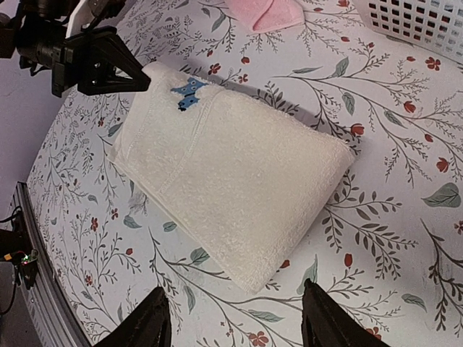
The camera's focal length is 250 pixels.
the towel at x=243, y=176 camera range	19 cm.
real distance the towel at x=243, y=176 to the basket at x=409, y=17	19 cm.
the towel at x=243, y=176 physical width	13 cm.
